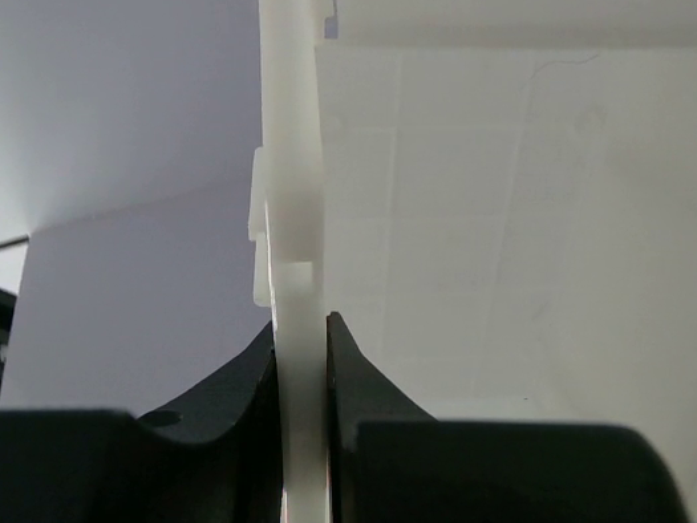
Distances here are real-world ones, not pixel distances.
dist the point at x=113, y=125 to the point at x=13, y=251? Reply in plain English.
The segment joining the point at x=113, y=125 and the point at x=13, y=251 has a length of 534 millimetres.
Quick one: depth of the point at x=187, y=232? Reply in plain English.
The camera is separated from the point at x=187, y=232 by 778 millimetres.
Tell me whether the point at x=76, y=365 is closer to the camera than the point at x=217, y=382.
No
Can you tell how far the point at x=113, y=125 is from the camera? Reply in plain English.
Looking through the camera, the point at x=113, y=125 is about 652 millimetres away.
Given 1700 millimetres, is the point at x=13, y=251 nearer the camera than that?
Yes
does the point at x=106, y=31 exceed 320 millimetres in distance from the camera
Yes
